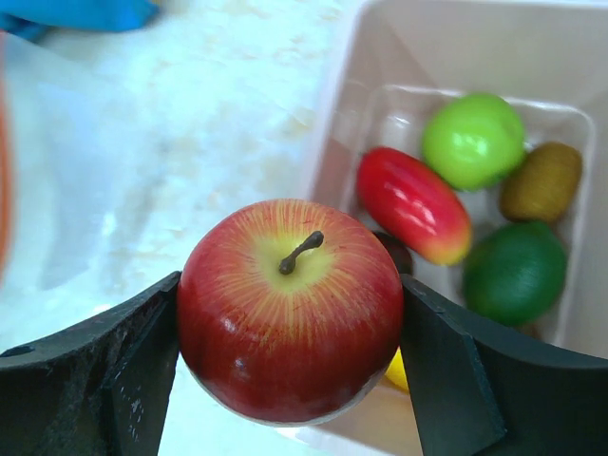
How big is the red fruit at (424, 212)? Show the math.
Actual span ≈ 11.2 cm
Edges: (361, 162), (469, 248)
Apparent span = √((469 - 361)² + (248 - 162)²) = 138 px
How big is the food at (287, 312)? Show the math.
Actual span ≈ 7.0 cm
Edges: (177, 312), (403, 312)
Apparent span = 403 - 177 = 226 px
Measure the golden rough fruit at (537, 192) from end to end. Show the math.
Actual span ≈ 6.6 cm
Edges: (527, 219), (557, 143)
Apparent span = √((557 - 527)² + (219 - 143)²) = 82 px
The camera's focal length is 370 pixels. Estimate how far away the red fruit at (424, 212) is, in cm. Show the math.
Depth = focal length × actual span / apparent span = 370 × 11.2 / 138 = 30.0 cm
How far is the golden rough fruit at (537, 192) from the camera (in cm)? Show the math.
Depth = focal length × actual span / apparent span = 370 × 6.6 / 82 = 29.8 cm
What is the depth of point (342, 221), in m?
0.121
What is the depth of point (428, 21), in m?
0.257
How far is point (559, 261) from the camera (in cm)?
27.1
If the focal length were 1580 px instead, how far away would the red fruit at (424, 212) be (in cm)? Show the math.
Depth = focal length × actual span / apparent span = 1580 × 11.2 / 138 = 128.2 cm
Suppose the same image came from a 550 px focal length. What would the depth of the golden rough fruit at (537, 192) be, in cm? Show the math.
Depth = focal length × actual span / apparent span = 550 × 6.6 / 82 = 44.3 cm
